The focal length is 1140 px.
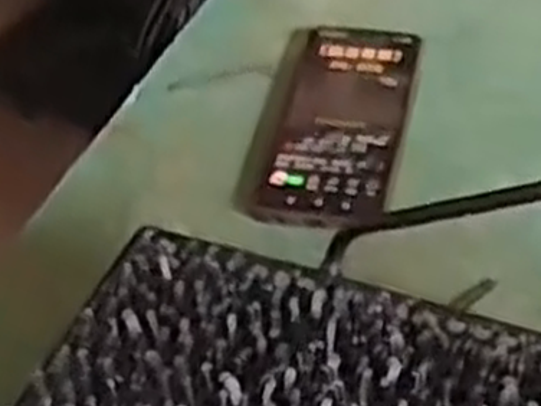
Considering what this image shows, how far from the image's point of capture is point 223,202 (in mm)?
642

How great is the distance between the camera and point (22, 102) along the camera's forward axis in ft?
5.143

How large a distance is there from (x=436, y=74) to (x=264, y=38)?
0.121m

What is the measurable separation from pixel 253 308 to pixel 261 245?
0.143m

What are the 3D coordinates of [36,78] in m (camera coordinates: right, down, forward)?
(-0.310, -0.165, 1.560)

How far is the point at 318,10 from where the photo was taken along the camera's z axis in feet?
2.499

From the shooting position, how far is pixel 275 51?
0.746m

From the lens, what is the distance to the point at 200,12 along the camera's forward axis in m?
0.762

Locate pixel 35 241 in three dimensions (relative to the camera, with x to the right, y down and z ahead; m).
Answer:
(-0.125, 0.021, 0.622)

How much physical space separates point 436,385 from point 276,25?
369mm

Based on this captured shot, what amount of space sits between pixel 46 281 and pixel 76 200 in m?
0.055

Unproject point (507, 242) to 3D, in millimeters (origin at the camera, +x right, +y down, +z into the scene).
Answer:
(127, 21, 604)

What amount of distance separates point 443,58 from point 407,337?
29.0 cm

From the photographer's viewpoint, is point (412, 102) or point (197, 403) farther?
point (412, 102)

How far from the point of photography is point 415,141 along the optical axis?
65.3cm

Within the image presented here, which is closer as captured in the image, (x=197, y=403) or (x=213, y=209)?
(x=197, y=403)

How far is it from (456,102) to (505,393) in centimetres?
27.5

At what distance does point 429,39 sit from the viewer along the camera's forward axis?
725 mm

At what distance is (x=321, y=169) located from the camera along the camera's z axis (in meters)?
0.642

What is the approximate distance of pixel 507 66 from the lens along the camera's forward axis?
0.699m
